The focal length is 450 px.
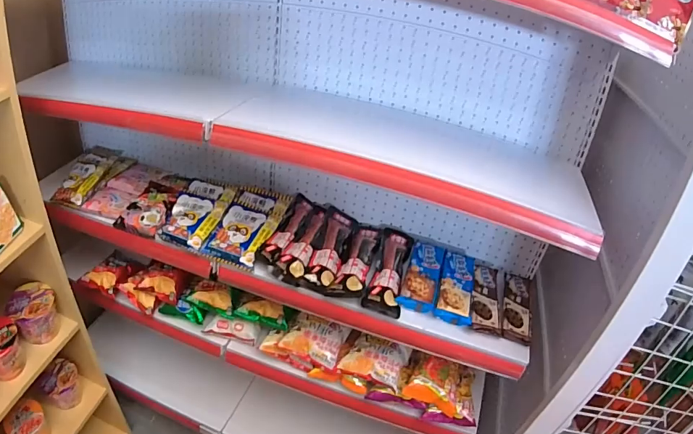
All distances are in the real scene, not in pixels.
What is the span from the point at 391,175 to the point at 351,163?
0.219 feet

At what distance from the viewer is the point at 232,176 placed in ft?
3.97

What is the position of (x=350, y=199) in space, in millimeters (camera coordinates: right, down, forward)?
(11, -45, 1144)

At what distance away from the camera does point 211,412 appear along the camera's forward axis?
139.3 cm

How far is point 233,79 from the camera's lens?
41.65 inches

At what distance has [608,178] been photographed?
3.073 feet

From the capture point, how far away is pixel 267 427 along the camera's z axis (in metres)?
1.34

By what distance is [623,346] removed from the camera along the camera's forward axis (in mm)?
653

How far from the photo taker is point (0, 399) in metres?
0.77

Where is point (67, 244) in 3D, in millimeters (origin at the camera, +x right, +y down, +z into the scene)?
(-1104, 89, 1523)

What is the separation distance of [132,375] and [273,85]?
1149mm

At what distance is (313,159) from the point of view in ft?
2.41

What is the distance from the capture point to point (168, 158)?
1.27m

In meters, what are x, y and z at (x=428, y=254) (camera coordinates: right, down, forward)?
(0.195, 0.084, 1.038)
